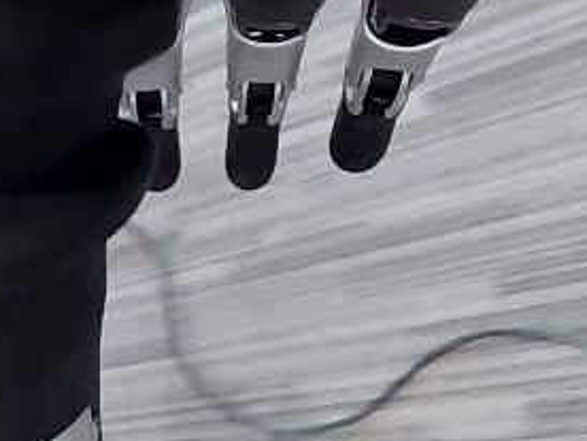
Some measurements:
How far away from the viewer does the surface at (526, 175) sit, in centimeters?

63.3 cm

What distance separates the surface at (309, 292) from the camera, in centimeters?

65.6 cm

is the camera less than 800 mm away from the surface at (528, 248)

Yep

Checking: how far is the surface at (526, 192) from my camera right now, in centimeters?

62.8 cm

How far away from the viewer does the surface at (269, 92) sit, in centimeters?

16.6 cm

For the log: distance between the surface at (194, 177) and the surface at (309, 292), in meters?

0.204 m

